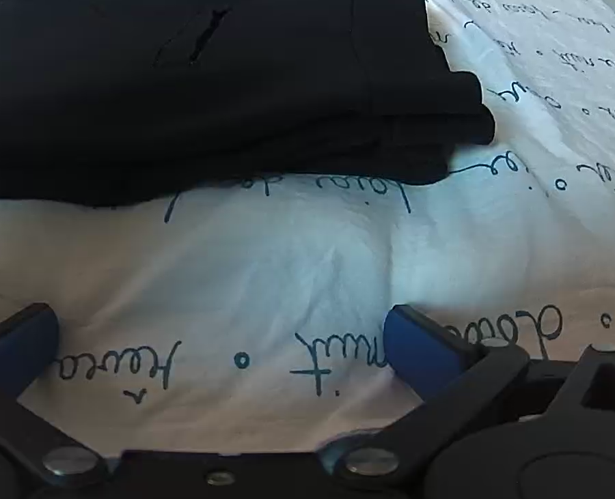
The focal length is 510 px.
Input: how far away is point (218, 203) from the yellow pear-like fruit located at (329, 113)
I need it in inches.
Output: There isn't a yellow pear-like fruit in this view.
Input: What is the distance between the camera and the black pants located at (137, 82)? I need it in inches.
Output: around 6 in
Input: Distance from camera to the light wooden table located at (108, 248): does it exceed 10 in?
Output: I'd need a view that shows the light wooden table, and this one doesn't.
